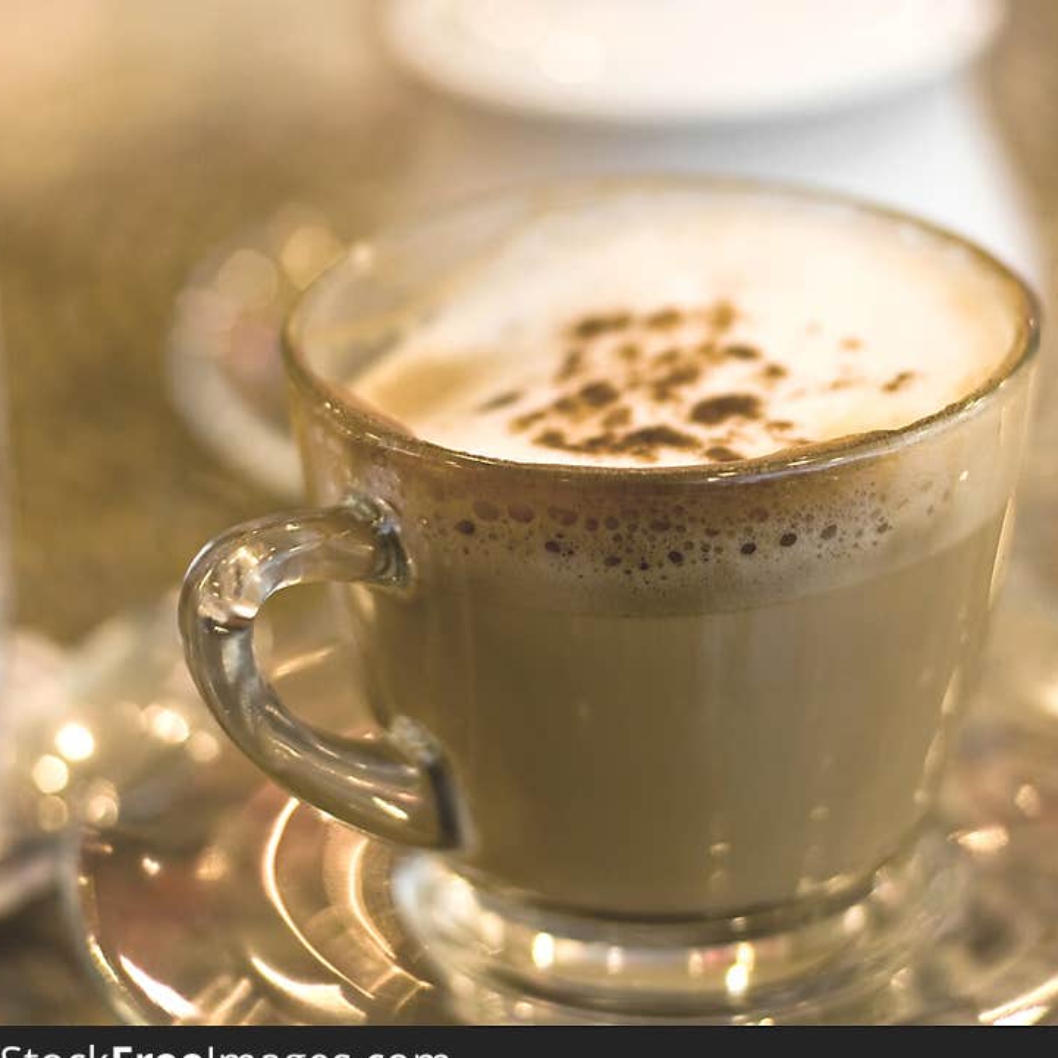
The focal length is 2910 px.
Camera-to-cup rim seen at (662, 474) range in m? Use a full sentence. The z-distance from the camera to the cup rim seen at (662, 474) is 0.299m.
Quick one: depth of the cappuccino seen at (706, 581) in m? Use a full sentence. Measured from the camera, the cappuccino seen at (706, 581) is 0.307m away.
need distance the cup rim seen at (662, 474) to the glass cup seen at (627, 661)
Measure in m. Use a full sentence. The actual distance between the cup rim seen at (662, 474) and the glass cup seen at (627, 661) is close to 0.024m.
